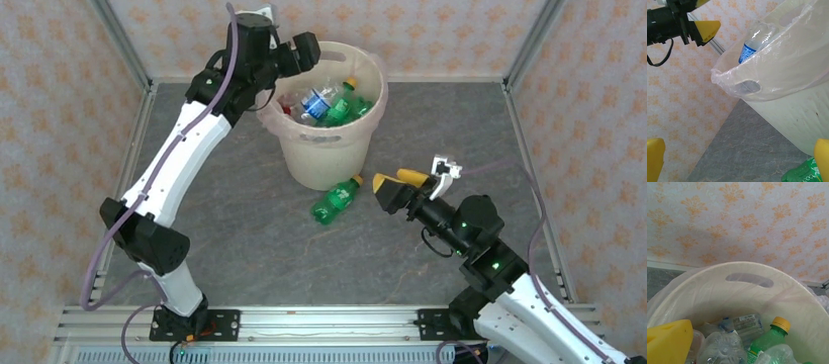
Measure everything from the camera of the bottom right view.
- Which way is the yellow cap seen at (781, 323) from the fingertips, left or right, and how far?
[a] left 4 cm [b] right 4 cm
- [b]
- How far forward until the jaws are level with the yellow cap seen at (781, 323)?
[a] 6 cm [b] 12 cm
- [b]
